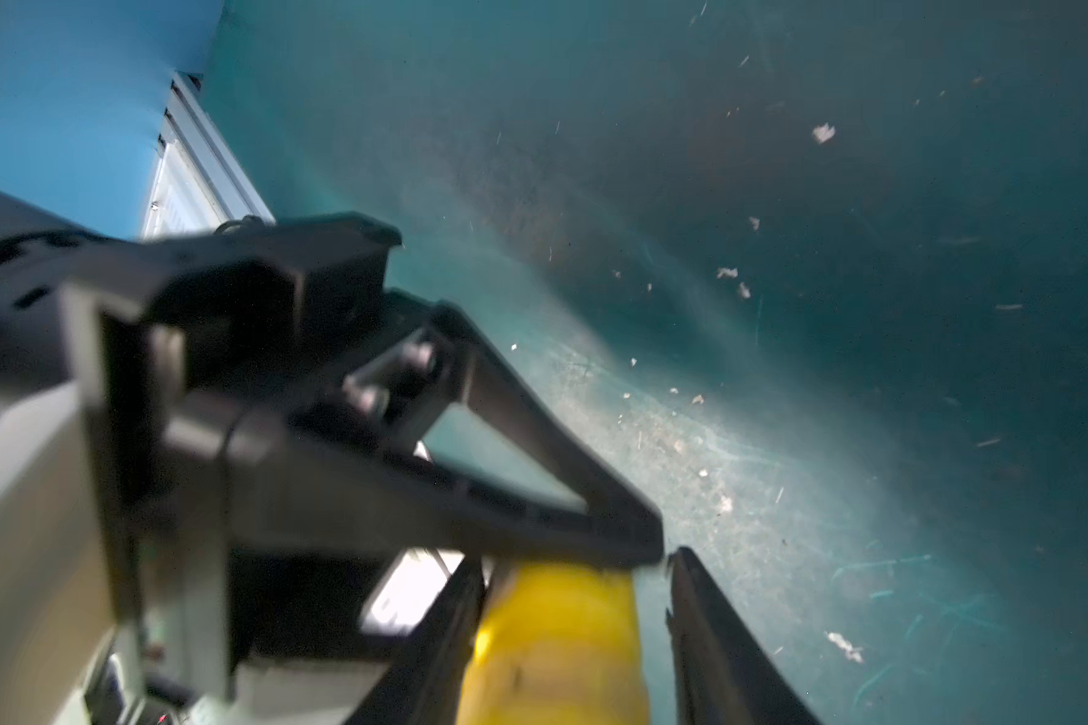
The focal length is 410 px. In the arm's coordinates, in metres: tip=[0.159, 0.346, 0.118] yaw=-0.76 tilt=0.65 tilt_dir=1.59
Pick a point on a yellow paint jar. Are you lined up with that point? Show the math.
Yellow paint jar: at (554, 649)
Where the gripper would land, going straight down: (571, 581)
Error right in the image ≈ 0.008 m (as if seen from straight overhead; perspective puts the point's pixel left of the landing spot)
Error up in the image ≈ 0.001 m
Image right, in the arm's axes = (cos(yaw), sin(yaw)) = (cos(-0.76), sin(-0.76)) = (0.725, -0.689)
Image up, in the arm's axes = (-sin(yaw), cos(yaw)) = (0.689, 0.725)
Move = error right × image right + error up × image up = 0.008 × (0.725, -0.689) + 0.001 × (0.689, 0.725) = (0.006, -0.005) m
Target = tip + move = (0.159, 0.346) + (0.006, -0.005) = (0.165, 0.341) m
Distance to move = √(0.006² + (-0.005)²) = 0.008 m
Lined up (within 0.02 m)? 0.008 < 0.02, so yes
